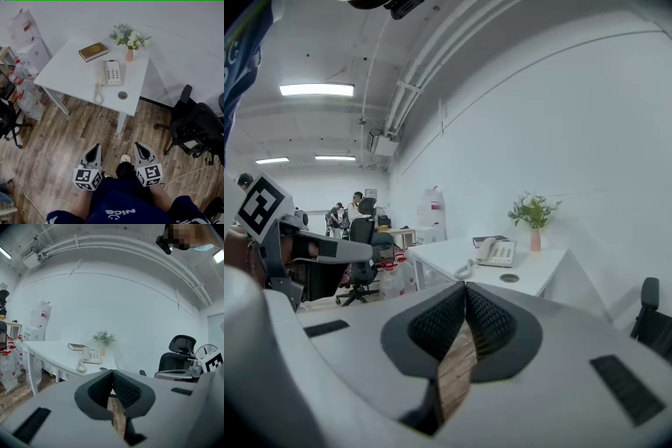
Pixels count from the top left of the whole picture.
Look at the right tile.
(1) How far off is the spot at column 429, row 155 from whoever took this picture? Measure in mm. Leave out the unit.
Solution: 1974
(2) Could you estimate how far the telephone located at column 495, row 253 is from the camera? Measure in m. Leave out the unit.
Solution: 0.567
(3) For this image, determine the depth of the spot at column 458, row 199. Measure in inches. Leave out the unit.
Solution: 55.4
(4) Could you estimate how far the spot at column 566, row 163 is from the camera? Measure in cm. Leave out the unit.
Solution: 52.1
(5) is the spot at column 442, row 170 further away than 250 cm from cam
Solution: No.
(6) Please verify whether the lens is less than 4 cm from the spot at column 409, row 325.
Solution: No.
